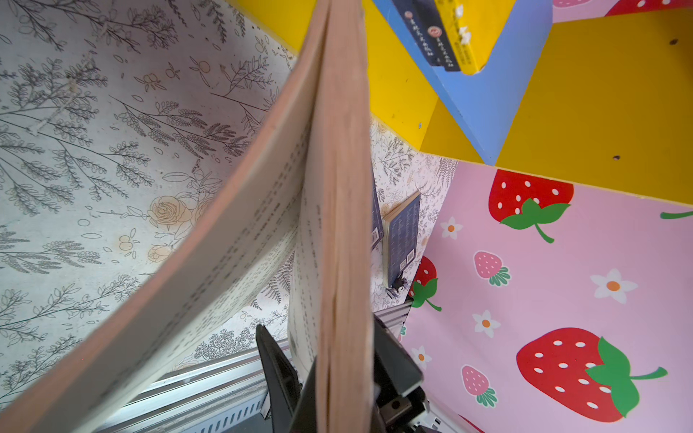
Q: From where the camera stands, is the point at 393,315 or the point at 600,139 closer? Return JSON.
A: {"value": "point at 600,139"}
Q: Is the point at 59,350 or is the point at 537,357 the farther one from the camera? Return JSON.
A: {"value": "point at 537,357"}
Q: In this image, which is closer: the point at 82,47 or the point at 244,144? Return JSON.
A: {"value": "point at 82,47"}
Q: Distance between the point at 244,144 and the point at 393,315 please
I need it in centimeters. Return JSON.
A: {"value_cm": 60.7}
Q: Let me check the distance from the point at 59,350 to the point at 537,357. I need it in centimeters. Return JSON.
A: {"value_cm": 81.3}
Q: I'm checking: the point at 52,312 further than 7.7 centimetres from the camera? Return JSON.
A: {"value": true}
